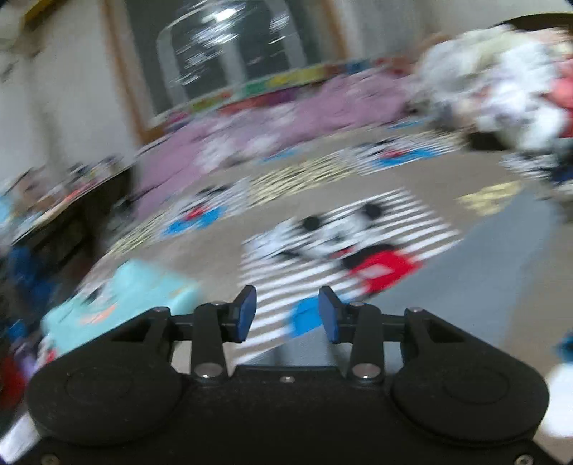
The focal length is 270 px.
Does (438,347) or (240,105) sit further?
(240,105)

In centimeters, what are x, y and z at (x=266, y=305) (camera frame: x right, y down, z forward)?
(-2.5, 8.8, 30.7)

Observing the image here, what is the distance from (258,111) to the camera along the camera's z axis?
4.774 feet

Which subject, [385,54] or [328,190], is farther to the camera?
[385,54]

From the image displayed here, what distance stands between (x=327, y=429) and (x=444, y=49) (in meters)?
1.44

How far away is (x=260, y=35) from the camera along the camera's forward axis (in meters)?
1.34

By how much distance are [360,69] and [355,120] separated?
0.52 metres

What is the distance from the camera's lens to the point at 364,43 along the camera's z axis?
140.3cm

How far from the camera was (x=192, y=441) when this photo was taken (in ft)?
0.12

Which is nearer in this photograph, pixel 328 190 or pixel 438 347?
pixel 438 347

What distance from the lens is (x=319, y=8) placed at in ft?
4.41

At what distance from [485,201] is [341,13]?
1676mm

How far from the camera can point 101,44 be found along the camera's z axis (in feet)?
3.74

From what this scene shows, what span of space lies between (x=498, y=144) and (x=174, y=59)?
1.73 meters

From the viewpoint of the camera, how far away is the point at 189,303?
293 mm

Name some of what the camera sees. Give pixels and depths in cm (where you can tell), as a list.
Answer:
- folded light-blue garment [118,297]: 32.2 cm
- purple blanket [286,121]: 129.6 cm
- carpet [221,257]: 45.1 cm
- grey knit garment [501,272]

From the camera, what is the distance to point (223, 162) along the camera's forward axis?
1.23 m

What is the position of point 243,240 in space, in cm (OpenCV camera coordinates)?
(-8.2, 1.8, 49.0)
